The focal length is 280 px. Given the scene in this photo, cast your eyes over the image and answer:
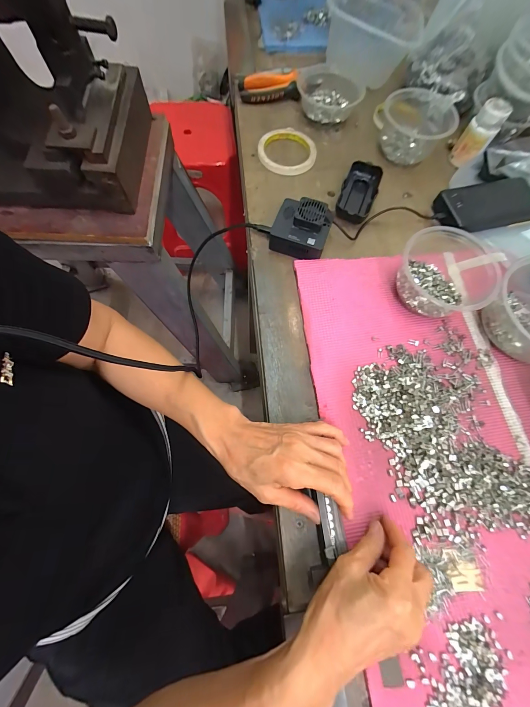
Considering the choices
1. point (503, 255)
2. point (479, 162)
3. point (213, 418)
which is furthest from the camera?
point (479, 162)

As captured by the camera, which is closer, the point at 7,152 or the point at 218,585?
the point at 7,152

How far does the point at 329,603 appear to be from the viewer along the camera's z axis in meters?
0.23

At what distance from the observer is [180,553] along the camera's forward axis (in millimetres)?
470

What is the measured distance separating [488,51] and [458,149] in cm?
17.4

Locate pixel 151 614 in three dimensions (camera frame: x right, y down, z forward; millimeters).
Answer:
(-163, 375, 406)

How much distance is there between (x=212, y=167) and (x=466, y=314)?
79.3cm

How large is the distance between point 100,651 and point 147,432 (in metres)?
0.29

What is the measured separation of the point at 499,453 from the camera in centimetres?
32.3

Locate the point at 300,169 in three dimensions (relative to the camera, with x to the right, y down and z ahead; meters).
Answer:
(0.059, -0.302, 0.463)

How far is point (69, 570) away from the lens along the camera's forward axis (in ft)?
0.84

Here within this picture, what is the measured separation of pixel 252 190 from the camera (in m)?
0.46

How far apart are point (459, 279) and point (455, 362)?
0.429 ft

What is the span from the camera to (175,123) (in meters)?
0.83

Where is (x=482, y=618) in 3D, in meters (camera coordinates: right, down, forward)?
(0.211, 0.257, 0.273)

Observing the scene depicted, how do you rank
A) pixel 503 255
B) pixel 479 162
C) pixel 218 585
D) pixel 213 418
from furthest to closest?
pixel 218 585 → pixel 479 162 → pixel 503 255 → pixel 213 418

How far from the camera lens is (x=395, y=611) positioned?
0.689 ft

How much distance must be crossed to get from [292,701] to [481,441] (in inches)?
11.88

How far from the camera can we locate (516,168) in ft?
1.46

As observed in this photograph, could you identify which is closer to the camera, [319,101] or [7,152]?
[7,152]

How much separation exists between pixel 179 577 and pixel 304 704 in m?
0.31

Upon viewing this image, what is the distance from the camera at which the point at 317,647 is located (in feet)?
0.68

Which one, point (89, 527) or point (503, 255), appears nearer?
point (89, 527)
